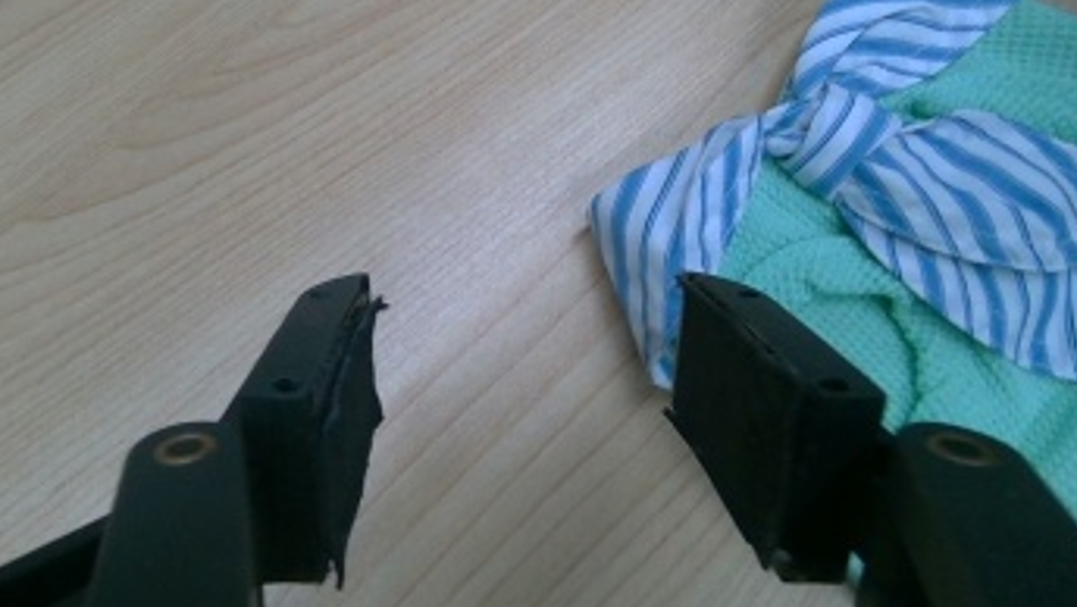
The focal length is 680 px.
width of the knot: 2.4 centimetres
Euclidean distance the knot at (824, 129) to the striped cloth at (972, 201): 3.8 centimetres
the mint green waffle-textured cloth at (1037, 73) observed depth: 17.6 centimetres
